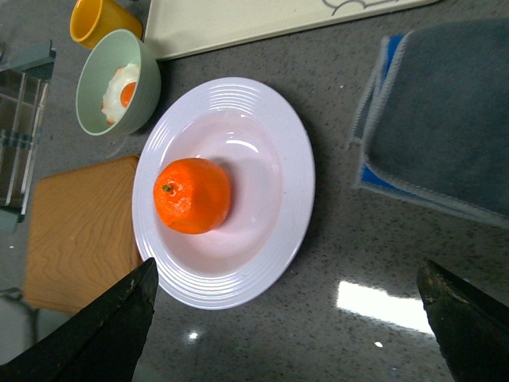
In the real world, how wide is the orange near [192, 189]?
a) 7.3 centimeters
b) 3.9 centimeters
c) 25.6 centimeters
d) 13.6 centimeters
a)
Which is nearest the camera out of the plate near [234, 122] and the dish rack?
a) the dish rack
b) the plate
b)
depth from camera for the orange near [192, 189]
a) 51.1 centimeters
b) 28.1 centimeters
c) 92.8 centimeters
b)
